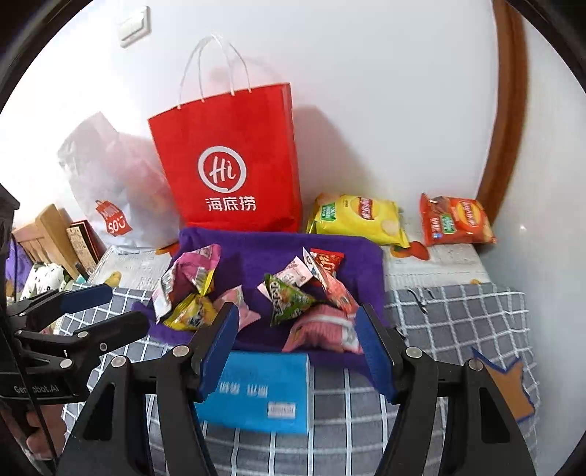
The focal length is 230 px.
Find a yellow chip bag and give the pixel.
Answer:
(359, 217)

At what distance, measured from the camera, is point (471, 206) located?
388 mm

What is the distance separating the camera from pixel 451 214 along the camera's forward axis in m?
0.390

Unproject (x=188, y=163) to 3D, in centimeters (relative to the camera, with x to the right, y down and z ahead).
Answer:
(-17.8, -14.1, 31.9)

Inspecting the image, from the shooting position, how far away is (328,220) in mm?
395

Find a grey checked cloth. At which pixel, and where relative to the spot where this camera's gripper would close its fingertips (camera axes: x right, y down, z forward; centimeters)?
(457, 322), offset (24.2, 7.4, 13.8)

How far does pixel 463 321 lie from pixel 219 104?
0.476m

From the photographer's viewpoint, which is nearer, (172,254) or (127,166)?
(127,166)

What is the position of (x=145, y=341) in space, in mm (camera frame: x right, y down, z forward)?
(-240, 146, 275)

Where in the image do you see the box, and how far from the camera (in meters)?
[256, 392], 0.183 meters

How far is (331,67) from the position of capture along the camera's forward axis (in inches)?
11.86

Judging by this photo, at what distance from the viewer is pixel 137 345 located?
26.8cm

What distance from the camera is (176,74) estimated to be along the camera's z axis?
29.7cm

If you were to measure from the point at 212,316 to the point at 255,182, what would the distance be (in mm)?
208

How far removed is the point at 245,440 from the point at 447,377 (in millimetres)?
242

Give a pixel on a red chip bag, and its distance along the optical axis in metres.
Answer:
(456,222), 0.382 metres

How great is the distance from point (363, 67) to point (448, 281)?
408 mm

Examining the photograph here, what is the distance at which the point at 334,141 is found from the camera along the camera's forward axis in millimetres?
399

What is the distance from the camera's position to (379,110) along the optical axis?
34.9 centimetres

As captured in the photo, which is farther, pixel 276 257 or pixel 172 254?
pixel 172 254
